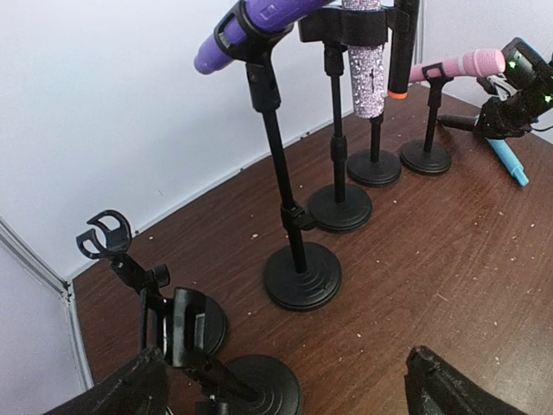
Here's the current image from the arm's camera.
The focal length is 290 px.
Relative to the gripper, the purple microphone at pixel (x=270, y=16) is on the left.
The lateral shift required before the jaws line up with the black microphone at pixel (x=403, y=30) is 15.8 centimetres right.
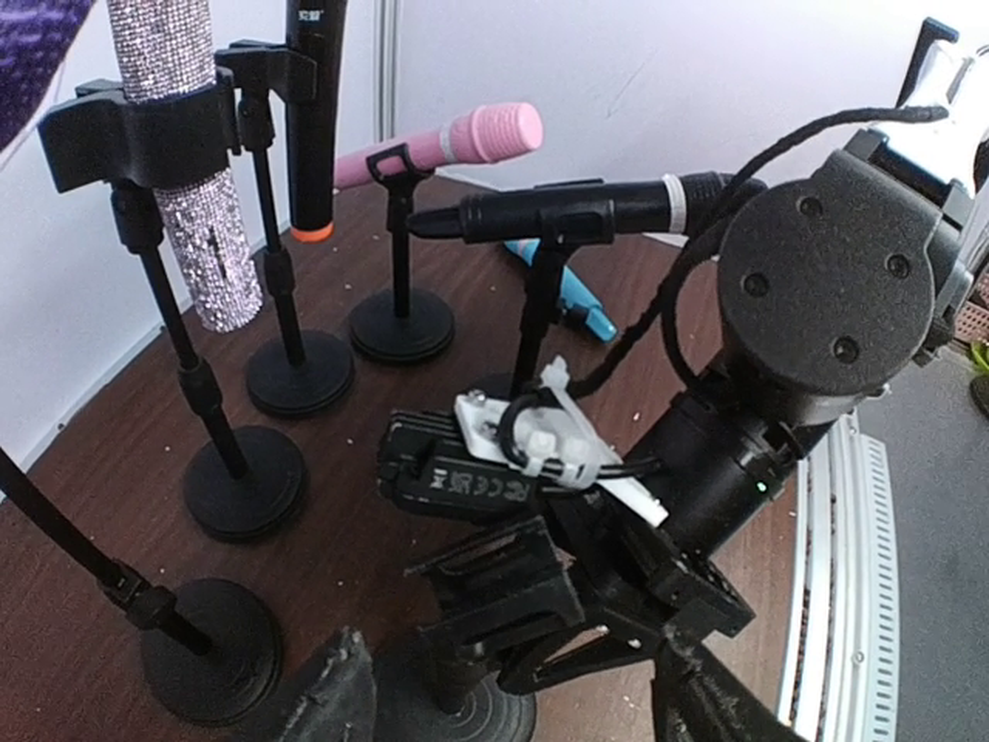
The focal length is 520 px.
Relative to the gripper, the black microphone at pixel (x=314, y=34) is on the left.
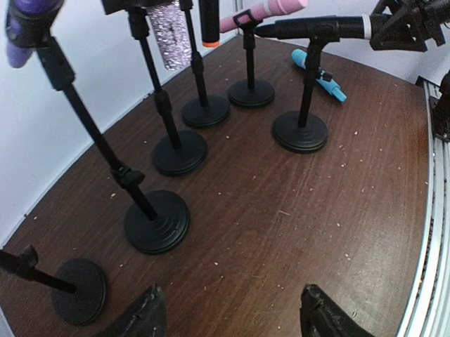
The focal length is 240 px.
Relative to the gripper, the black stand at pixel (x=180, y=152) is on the left.
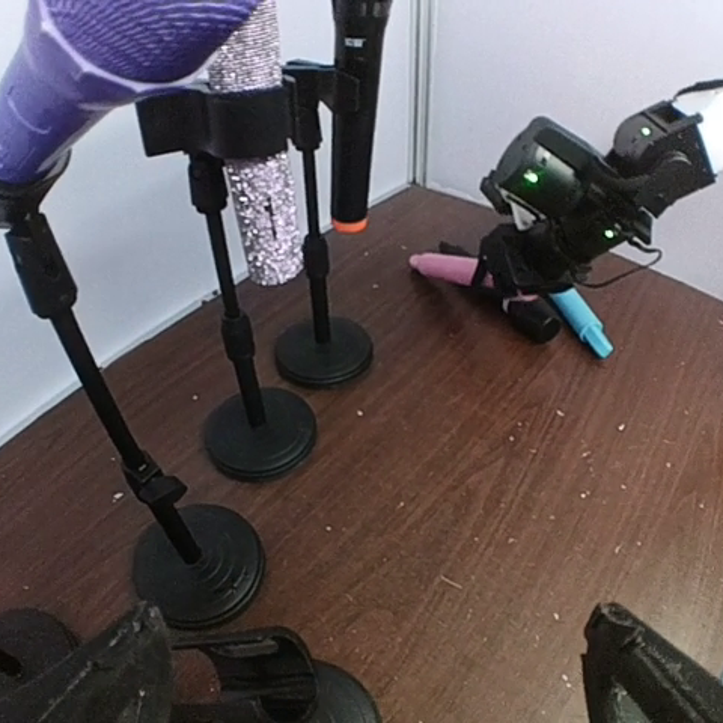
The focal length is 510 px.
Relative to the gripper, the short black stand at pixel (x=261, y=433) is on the left.
